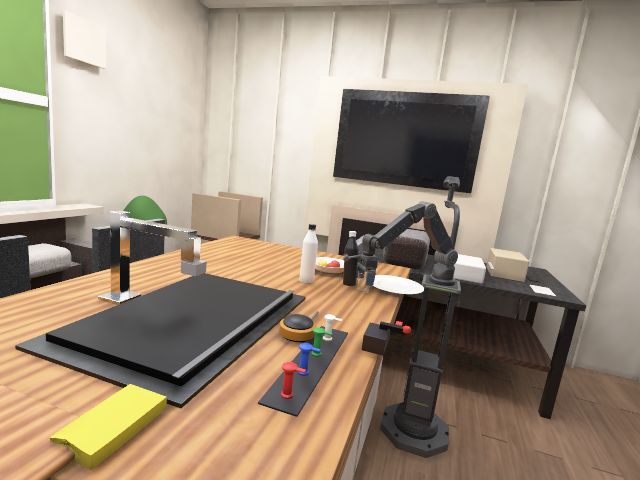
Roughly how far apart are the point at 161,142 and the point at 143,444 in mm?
3173

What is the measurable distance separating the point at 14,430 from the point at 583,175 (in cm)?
357.0

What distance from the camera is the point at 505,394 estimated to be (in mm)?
2604

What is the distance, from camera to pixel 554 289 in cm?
246.4

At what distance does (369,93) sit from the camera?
308.3cm

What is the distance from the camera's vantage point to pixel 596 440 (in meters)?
2.224

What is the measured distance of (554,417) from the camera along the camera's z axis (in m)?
2.403

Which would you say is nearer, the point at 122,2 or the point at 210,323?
the point at 210,323

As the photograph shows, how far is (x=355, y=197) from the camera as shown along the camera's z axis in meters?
3.291

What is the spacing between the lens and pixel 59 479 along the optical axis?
60.9 centimetres

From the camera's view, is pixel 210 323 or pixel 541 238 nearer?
pixel 210 323

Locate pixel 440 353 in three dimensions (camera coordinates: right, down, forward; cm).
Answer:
(63.3, 59.6, 192.7)

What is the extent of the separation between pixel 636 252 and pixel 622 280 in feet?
0.792

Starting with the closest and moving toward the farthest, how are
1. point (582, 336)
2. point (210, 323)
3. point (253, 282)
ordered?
point (210, 323) < point (253, 282) < point (582, 336)

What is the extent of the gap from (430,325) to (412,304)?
42.1 centimetres

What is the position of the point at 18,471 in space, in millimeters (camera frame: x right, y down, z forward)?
(-488, 375, 595)

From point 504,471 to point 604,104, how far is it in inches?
105.90

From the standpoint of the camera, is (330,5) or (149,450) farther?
(330,5)

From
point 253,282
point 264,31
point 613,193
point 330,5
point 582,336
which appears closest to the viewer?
point 253,282

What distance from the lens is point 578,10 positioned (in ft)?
9.035

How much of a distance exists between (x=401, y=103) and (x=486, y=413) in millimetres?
2359

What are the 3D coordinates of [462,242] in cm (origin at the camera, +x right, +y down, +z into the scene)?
(119.0, 2.1, 306.5)

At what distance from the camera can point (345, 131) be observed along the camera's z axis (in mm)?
3196
